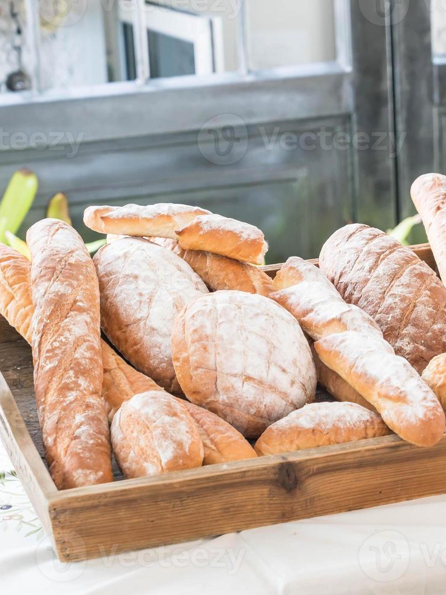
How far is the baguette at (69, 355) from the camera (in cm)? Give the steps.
Opposite edges: (58, 220), (78, 487)
Actual span ≈ 26.4 cm
Apparent span = √((78 − 58)² + (487 − 220)²) = 268 px
Focal length ≈ 2110 px
Distance = focal length × actual span ÷ apparent span = 2110 × 26.4 ÷ 268 = 207.9 cm
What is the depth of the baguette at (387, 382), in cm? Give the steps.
Opposite edges: (327, 334), (437, 442)
Actual span ≈ 14.8 cm
Apparent span = √((437 − 327)² + (442 − 334)²) = 154 px
Distance = focal length × actual span ÷ apparent span = 2110 × 14.8 ÷ 154 = 202.8 cm
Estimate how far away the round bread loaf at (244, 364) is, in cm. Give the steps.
Opposite edges: (247, 292), (247, 437)
Actual span ≈ 14.3 cm
Apparent span = 437 − 292 = 145 px
Distance = focal length × actual span ÷ apparent span = 2110 × 14.3 ÷ 145 = 208.1 cm
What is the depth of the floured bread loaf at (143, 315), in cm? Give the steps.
Opposite edges: (158, 245), (159, 385)
Actual span ≈ 14.5 cm
Apparent span = √((159 − 158)² + (385 − 245)²) = 140 px
Distance = focal length × actual span ÷ apparent span = 2110 × 14.5 ÷ 140 = 218.5 cm
